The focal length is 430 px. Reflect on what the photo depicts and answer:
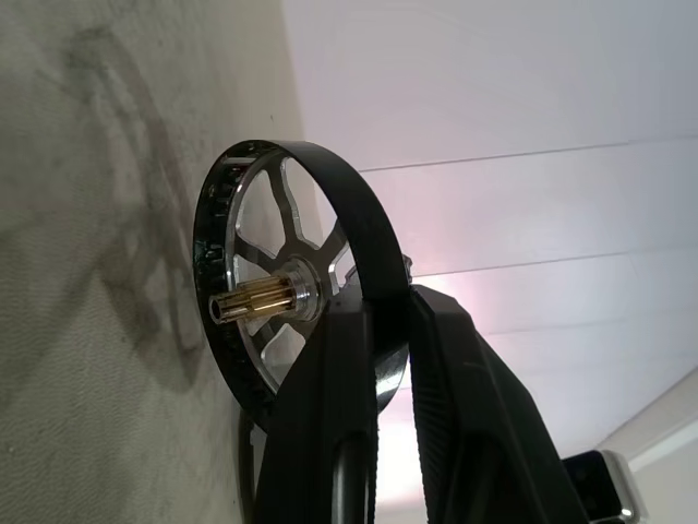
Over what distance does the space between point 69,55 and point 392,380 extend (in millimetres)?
112

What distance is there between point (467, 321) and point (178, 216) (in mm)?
123

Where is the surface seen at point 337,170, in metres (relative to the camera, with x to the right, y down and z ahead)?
(-0.002, -0.023, 0.105)

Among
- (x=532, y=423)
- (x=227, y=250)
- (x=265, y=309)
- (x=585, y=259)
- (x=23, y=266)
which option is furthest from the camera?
(x=585, y=259)

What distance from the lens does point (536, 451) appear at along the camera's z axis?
0.202 ft

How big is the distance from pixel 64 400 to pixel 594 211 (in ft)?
2.995

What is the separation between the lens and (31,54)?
0.308 ft

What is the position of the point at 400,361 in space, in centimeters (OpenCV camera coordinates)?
(1.3, 2.2, 9.8)

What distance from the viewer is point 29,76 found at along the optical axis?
0.306 feet

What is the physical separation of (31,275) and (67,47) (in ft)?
0.193

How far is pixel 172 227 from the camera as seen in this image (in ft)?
0.525

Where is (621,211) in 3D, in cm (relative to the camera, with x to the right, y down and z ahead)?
(53.0, -10.5, 81.5)

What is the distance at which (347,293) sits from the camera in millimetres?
94

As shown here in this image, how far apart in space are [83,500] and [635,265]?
99.3 cm

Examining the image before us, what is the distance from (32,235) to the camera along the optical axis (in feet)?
0.300

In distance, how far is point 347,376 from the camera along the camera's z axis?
67 mm

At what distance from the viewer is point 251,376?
16.4 centimetres

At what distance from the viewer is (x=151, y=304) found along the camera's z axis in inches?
5.69

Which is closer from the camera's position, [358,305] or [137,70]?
[358,305]

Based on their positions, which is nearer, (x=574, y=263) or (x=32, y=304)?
(x=32, y=304)

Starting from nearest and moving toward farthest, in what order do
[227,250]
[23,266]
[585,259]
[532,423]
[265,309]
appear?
1. [532,423]
2. [23,266]
3. [265,309]
4. [227,250]
5. [585,259]

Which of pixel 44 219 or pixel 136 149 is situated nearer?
pixel 44 219
